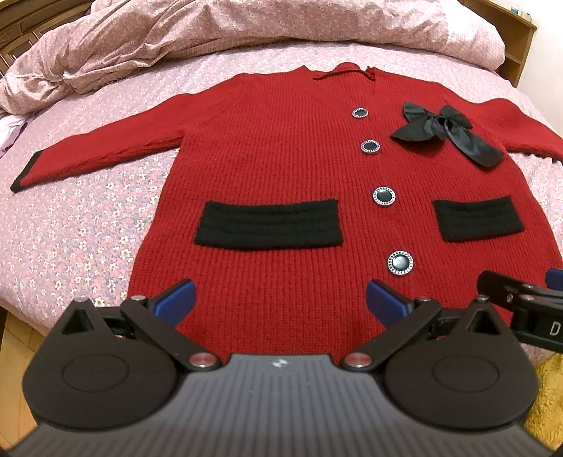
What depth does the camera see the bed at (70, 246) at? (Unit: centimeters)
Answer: Looks like 23.3 cm.
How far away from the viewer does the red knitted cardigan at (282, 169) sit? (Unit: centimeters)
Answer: About 26.2 cm from the camera.
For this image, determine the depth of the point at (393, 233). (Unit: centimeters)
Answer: Estimated at 21.0 cm.
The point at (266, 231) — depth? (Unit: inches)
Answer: 8.6 in or so.
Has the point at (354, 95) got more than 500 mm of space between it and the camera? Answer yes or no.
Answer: no
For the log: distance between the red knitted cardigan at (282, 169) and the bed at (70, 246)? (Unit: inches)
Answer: approx 10.4 in
